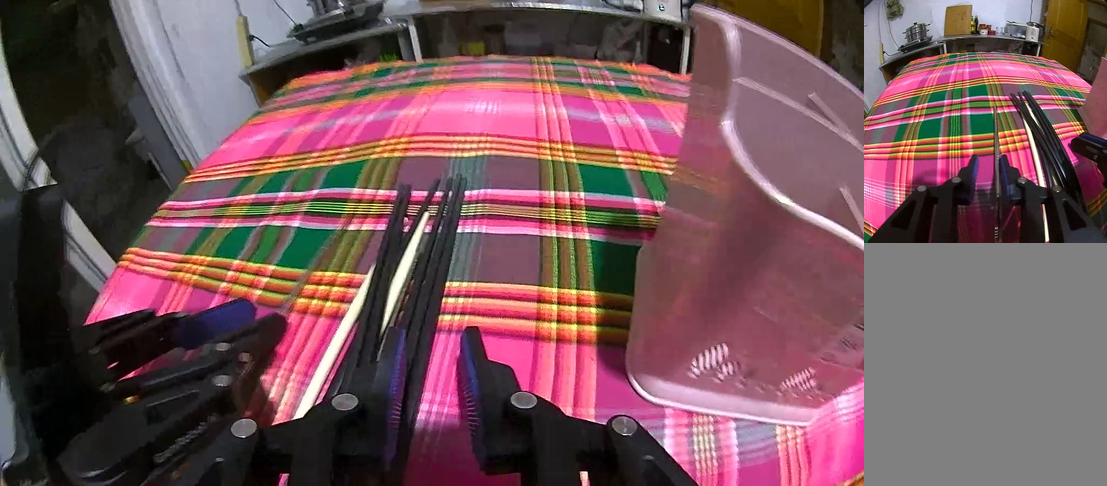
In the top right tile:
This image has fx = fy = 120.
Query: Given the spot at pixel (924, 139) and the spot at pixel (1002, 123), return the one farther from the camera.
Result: The spot at pixel (1002, 123).
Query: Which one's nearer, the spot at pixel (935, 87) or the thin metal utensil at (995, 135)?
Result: The thin metal utensil at (995, 135).
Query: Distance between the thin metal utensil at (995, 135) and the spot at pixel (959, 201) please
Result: Approx. 9.7 centimetres.
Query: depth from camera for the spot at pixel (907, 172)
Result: Approx. 10.7 centimetres.
